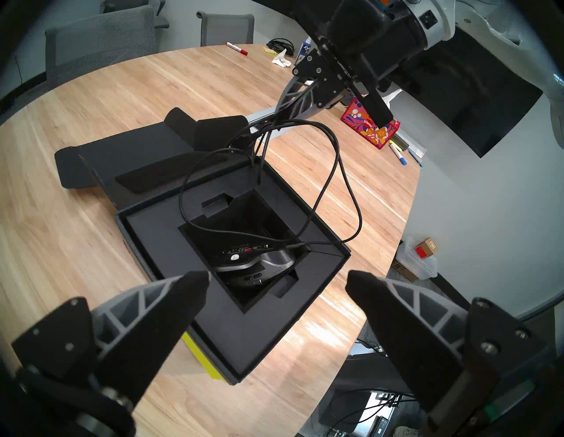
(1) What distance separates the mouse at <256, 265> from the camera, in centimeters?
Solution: approximately 26 centimeters
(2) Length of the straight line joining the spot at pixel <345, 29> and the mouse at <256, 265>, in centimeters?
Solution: approximately 25 centimeters
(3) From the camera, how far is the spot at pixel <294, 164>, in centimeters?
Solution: approximately 62 centimeters
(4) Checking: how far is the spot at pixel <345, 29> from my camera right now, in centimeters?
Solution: approximately 14 centimeters
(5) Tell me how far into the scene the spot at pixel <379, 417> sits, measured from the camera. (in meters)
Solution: approximately 0.65 meters
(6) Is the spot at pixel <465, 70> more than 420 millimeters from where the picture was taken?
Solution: yes
